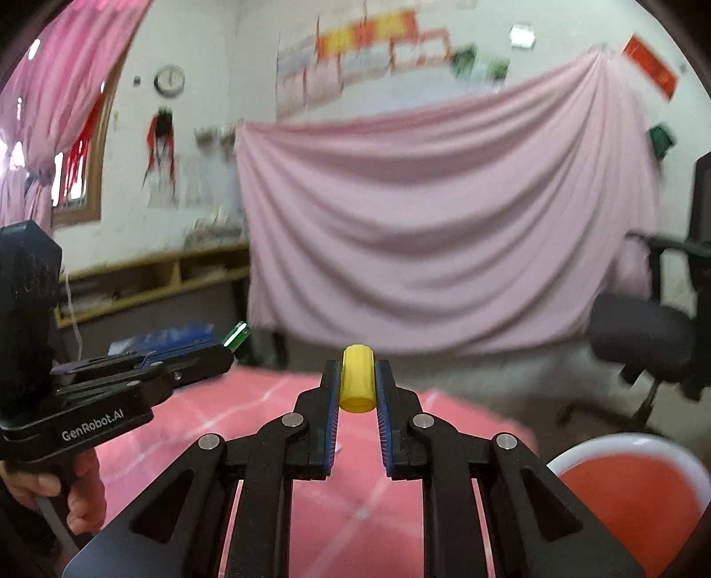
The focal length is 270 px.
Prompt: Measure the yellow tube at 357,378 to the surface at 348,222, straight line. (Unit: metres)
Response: Somewhere around 1.01 m.

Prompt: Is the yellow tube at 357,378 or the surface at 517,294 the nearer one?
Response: The yellow tube at 357,378 sits closer.

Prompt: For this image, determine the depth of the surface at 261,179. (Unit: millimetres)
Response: I'd say 1179 mm.

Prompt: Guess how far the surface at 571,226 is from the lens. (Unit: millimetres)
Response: 696 mm.

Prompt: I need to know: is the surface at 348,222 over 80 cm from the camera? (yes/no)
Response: yes

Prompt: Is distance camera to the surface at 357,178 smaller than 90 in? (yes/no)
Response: yes

